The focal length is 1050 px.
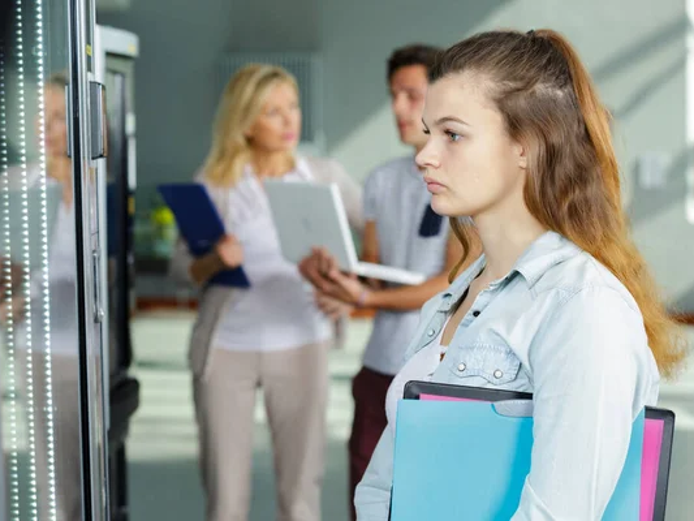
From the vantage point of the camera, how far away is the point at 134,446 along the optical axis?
5.31 meters

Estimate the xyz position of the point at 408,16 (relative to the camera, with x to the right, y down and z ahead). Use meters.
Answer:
(0.61, -2.45, 10.48)

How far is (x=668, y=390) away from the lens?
6.71 metres

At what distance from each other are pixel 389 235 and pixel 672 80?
7694mm

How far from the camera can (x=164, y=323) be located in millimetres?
9894

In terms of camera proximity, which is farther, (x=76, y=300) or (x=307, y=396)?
(x=307, y=396)

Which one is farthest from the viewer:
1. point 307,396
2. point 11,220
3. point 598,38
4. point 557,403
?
point 598,38

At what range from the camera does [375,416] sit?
9.47 ft

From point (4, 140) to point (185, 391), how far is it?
5.55m

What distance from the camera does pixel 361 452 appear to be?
292 cm

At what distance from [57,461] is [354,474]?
1500mm

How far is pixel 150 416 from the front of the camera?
6.00 m

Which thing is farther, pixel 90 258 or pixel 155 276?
pixel 155 276

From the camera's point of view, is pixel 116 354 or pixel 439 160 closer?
pixel 439 160

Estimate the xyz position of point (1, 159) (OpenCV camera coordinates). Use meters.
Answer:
(-0.48, -0.14, 1.45)

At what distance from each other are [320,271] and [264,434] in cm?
260

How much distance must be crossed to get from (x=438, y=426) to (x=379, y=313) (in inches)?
65.8

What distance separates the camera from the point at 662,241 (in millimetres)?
9854

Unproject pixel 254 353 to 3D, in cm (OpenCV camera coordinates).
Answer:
(-29, 29, 323)

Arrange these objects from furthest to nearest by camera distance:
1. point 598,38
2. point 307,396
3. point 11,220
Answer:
point 598,38, point 307,396, point 11,220

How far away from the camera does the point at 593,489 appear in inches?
47.7

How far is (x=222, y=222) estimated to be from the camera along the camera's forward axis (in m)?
3.26

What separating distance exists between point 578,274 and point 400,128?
169 cm
